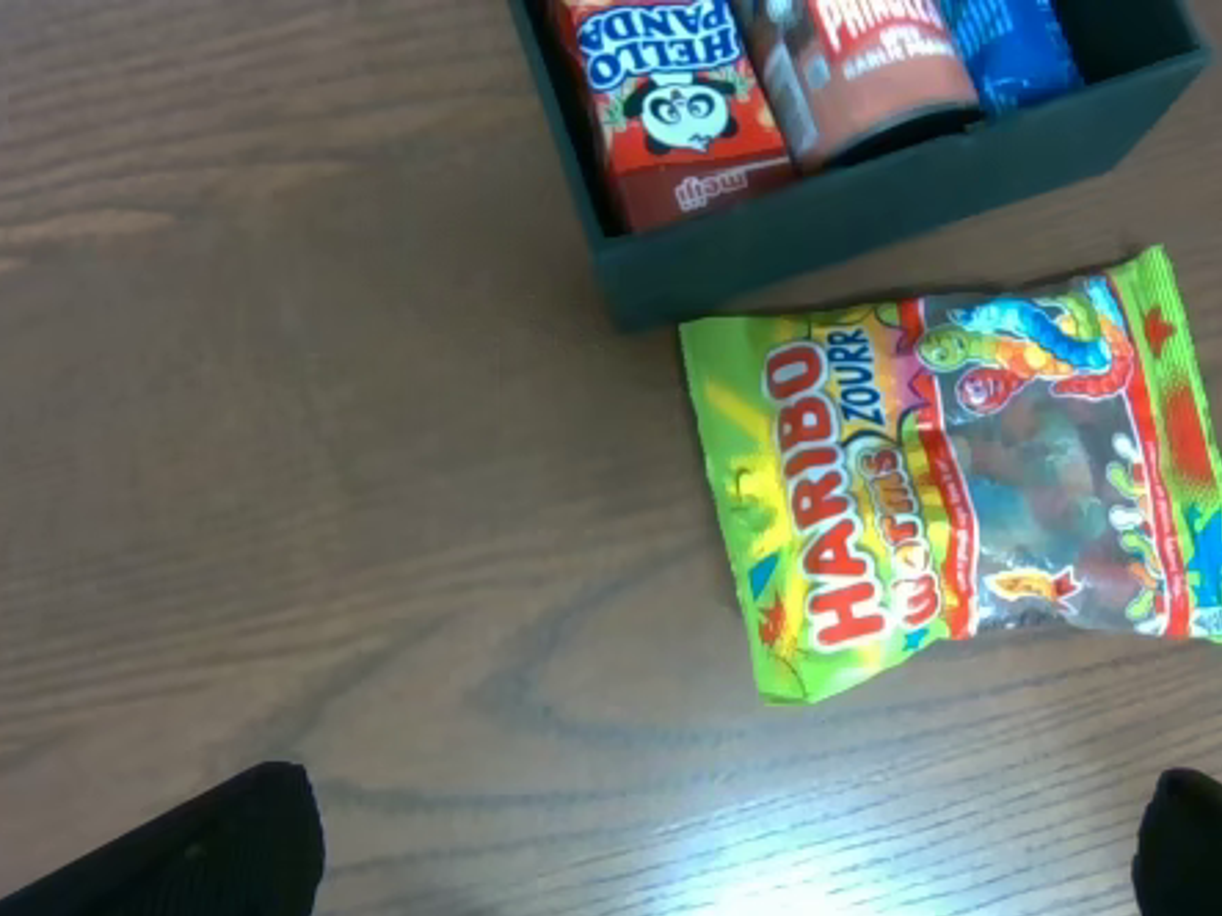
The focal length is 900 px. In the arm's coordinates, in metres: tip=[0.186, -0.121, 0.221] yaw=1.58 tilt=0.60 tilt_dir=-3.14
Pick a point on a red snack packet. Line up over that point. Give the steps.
Red snack packet: pixel (693, 147)
Going straight down, the gripper lands at: (716, 681)
Gap right in the image ≈ -0.009 m
Gap up in the image ≈ 0.176 m
Image right, in the arm's axes = (cos(yaw), sin(yaw)) = (cos(1.58), sin(1.58)) = (-0.009, 1.000)
Image up, in the arm's axes = (-sin(yaw), cos(yaw)) = (-1.000, -0.009)
Move = gap right * image right + gap up * image up = -0.009 * (-0.009, 1.000) + 0.176 * (-1.000, -0.009) = (-0.176, -0.011) m
New position = tip + move = (0.186, -0.121) + (-0.176, -0.011) = (0.010, -0.132) m
Length of the move = sqrt((-0.176)^2 + (-0.011)^2) = 0.176 m
Lined up already (within 0.02 m)? 0.176 >= 0.02, so no
